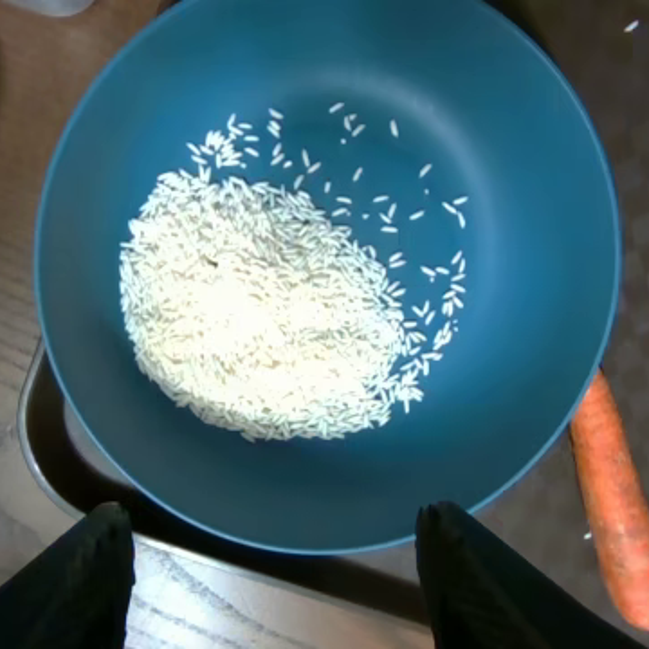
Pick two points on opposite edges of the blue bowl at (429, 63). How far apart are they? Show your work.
Real size ≈ 20.1 cm
Opposite edges: (36, 276), (617, 276)
Size in the image = 617 − 36 = 581 px
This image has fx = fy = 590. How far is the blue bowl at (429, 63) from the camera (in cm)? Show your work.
Depth = focal length × real size ÷ size in the image = 590 × 20.1 ÷ 581 = 20.4 cm
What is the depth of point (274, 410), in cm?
24.6
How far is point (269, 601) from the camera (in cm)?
27.3
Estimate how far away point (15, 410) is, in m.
0.249
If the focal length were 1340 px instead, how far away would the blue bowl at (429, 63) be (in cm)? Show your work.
Depth = focal length × real size ÷ size in the image = 1340 × 20.1 ÷ 581 = 46.4 cm
